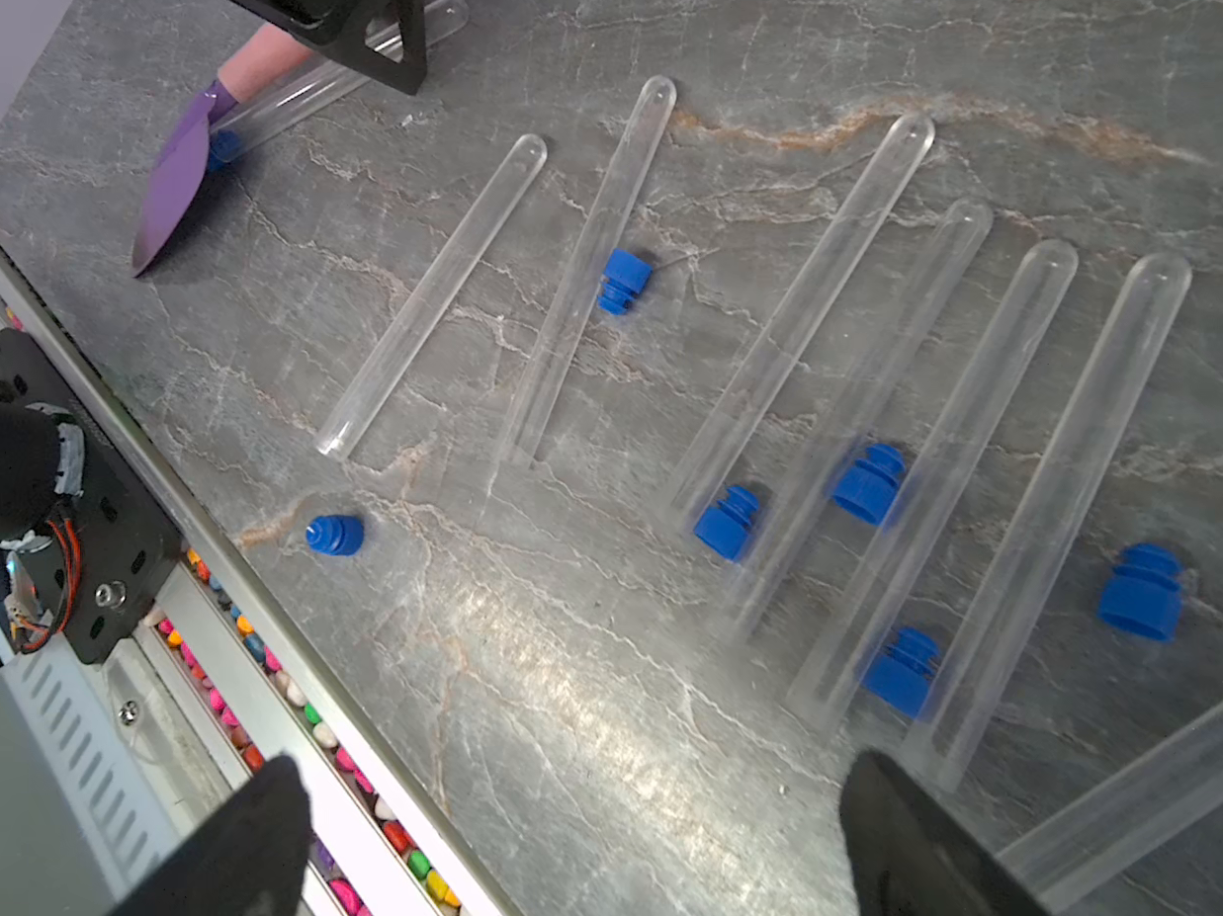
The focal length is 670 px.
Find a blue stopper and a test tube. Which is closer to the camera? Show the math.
Blue stopper: pixel (1143, 588), depth ≈ 17.0 cm
Test tube: pixel (478, 229), depth ≈ 28.0 cm
Comparison: 17.0 < 28.0
Closer to the camera: blue stopper
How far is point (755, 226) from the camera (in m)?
0.24
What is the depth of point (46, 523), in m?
0.33
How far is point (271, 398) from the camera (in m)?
0.31
